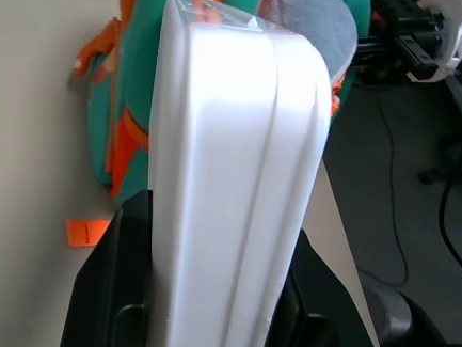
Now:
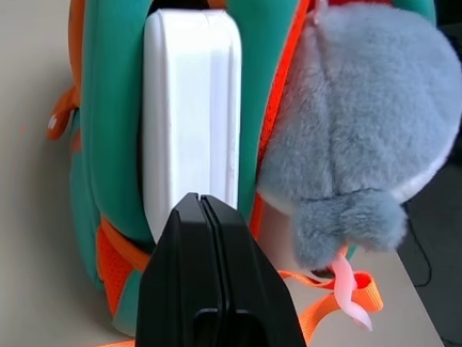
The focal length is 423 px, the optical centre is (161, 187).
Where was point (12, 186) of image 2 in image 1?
[41, 109]
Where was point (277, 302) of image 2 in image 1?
on the gripper
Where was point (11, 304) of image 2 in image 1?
[35, 186]
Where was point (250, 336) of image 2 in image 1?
on the gripper
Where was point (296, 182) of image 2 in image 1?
hidden
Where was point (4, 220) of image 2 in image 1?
[34, 131]
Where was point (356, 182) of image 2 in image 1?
hidden
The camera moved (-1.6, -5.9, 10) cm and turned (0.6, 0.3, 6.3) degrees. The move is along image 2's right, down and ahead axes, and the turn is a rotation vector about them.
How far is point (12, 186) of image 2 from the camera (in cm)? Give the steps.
In image 1: (41, 109)
Lens distortion: small
Corrected for the turn = (41, 109) rotated by (-0.6, -0.3, -6.3) degrees = (31, 127)
Shift in y = 127 - 186 = -59 px
Pixels from centre = 127 - 187 = -60 px
Depth = (focal length * move down - pixels from centre * move ahead) / shift = (423 * (-5.9) - (-60) * 10) / (-59) = (-2495.7 - (-600)) / (-59) = -1895.7 / (-59) = 32.1 cm
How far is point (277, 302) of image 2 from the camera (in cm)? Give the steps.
In image 1: it moves with the camera, so can't triangulate
Depth: about 8.7 cm
